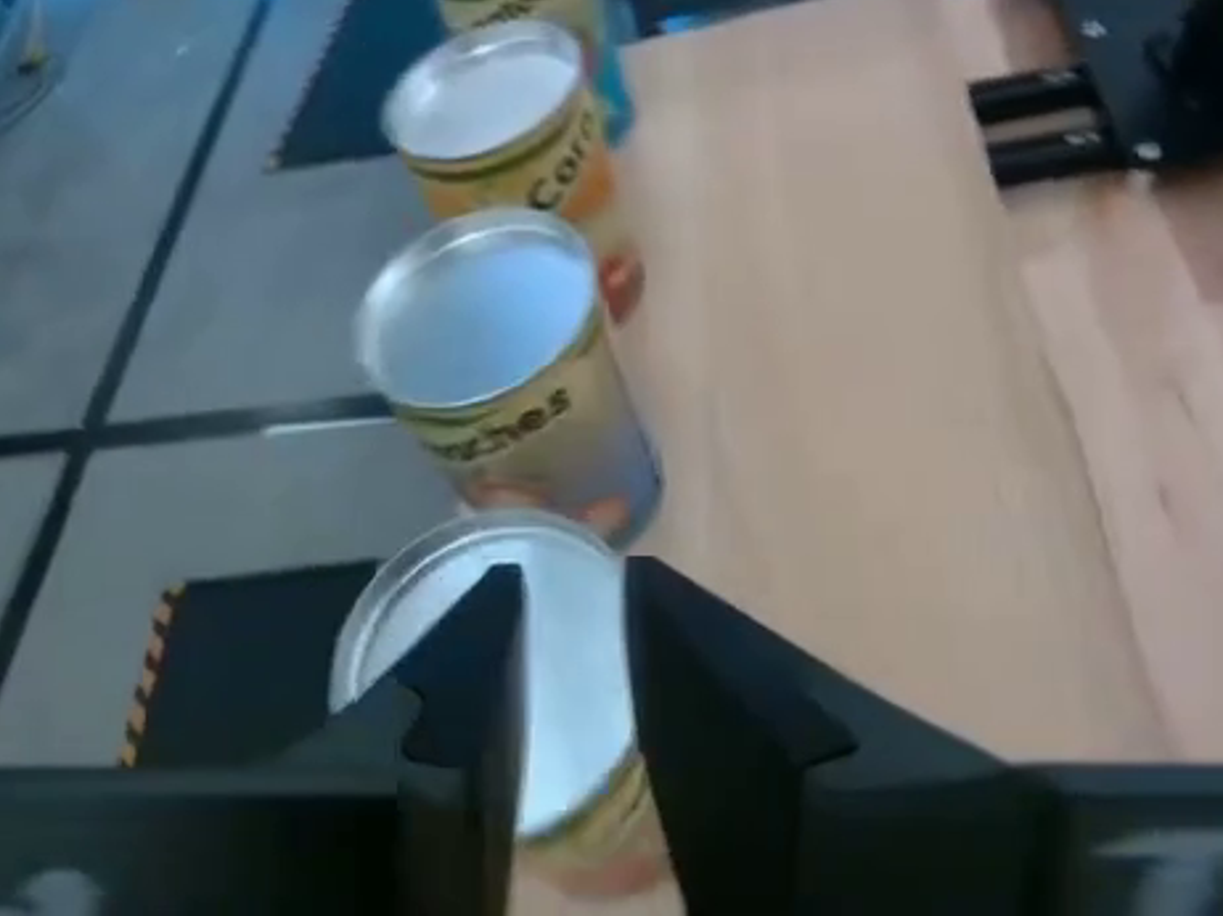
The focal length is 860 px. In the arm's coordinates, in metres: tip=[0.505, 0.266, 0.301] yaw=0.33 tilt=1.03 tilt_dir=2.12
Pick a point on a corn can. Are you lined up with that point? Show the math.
Corn can: pixel (591, 718)
Where the gripper would land if it went straight down: (728, 841)
Gap right in the picture ≈ -0.009 m
Gap up in the picture ≈ 0.000 m
Picture right, in the arm's axes = (cos(yaw), sin(yaw)) = (cos(0.33), sin(0.33)) = (0.946, 0.324)
Picture up, in the arm's axes = (-sin(yaw), cos(yaw)) = (-0.324, 0.946)
Move = gap right × picture right + gap up × picture up = -0.009 × (0.946, 0.324) + 0.000 × (-0.324, 0.946) = (-0.009, -0.003) m
Goal = tip + move = (0.505, 0.266) + (-0.009, -0.003) = (0.496, 0.263) m
Length of the move = √((-0.009)² + (-0.003)²) = 0.009 m
Lined up (within 0.02 m)? 0.009 < 0.02, so yes
